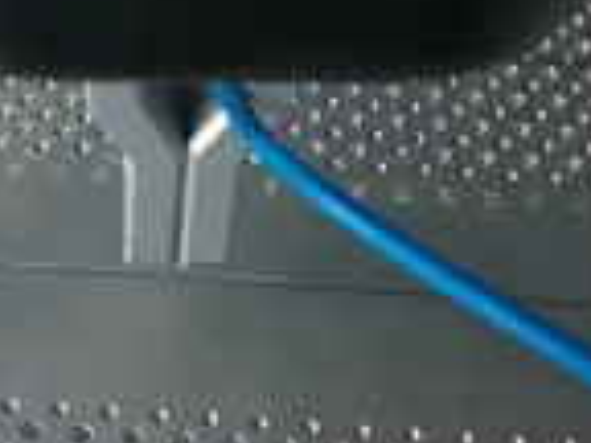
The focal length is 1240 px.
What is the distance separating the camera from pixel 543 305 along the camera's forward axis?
562 millimetres

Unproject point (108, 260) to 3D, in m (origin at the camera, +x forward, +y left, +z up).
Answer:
(0.541, 0.081, -0.017)

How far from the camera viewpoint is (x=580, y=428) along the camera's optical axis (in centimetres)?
52.7

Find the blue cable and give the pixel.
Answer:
[515, 330]

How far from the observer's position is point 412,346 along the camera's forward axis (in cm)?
53.8

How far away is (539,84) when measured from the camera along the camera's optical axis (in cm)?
64.9

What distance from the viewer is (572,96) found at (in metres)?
0.65

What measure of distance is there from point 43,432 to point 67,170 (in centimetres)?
13.6

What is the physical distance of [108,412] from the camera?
498 millimetres

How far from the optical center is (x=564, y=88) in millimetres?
648

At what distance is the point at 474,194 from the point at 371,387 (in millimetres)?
121

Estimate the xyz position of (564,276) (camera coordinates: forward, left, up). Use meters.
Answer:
(0.574, -0.115, -0.024)

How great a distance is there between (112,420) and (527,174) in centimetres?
23.6

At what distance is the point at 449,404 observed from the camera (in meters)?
0.52

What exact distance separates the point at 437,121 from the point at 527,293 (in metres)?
0.10
